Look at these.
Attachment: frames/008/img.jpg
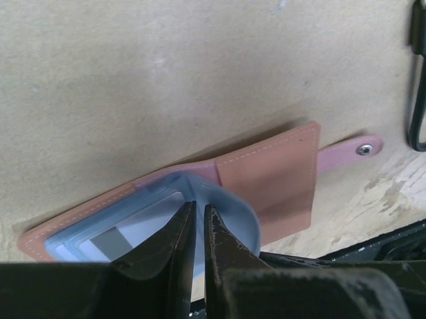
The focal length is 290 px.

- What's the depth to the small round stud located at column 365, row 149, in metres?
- 0.200 meters
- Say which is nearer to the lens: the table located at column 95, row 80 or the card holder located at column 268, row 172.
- The table
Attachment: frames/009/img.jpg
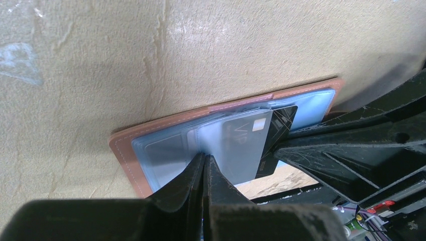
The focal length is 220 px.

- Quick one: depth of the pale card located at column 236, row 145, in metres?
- 0.154 meters
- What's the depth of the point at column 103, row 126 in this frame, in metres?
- 0.113 meters
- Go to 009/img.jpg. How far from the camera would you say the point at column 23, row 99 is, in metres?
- 0.088 meters
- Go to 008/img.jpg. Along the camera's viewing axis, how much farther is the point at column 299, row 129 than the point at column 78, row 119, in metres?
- 0.037 meters
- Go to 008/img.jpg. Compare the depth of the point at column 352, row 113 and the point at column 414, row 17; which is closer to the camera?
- The point at column 414, row 17
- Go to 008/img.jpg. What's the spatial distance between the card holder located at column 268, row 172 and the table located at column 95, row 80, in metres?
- 0.099 meters
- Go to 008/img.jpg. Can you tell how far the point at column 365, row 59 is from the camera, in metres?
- 0.152 meters
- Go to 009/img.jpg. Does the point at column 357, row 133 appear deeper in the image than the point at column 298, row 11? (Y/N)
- Y
